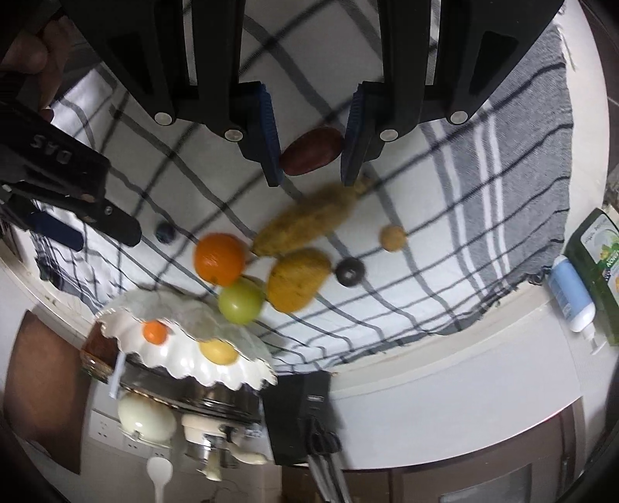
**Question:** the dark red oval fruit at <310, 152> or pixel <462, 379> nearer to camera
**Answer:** the dark red oval fruit at <310, 152>

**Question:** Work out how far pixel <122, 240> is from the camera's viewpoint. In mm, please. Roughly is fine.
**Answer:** 113mm

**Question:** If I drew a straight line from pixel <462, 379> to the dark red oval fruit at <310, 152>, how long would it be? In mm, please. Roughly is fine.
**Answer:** 459mm

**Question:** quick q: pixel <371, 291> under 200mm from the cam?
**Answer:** no

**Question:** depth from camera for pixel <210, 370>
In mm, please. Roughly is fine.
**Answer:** 374mm

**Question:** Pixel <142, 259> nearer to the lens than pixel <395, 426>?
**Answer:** yes

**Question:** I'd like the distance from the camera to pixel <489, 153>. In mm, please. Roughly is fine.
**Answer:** 143mm

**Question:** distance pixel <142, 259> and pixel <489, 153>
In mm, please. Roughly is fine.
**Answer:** 361mm

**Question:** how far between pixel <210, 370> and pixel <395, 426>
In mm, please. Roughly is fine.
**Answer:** 381mm

